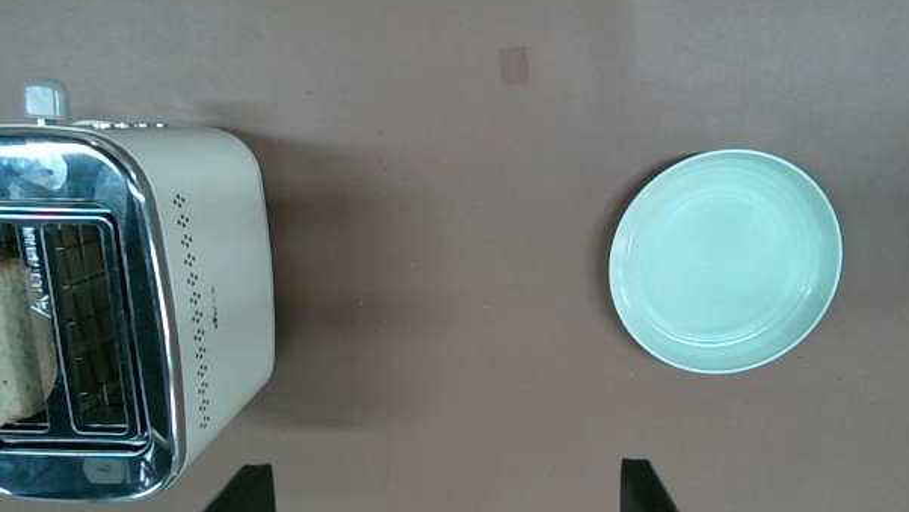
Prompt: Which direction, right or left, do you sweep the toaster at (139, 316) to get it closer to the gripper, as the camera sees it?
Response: right

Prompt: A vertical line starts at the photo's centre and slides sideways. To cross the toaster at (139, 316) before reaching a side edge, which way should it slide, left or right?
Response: left

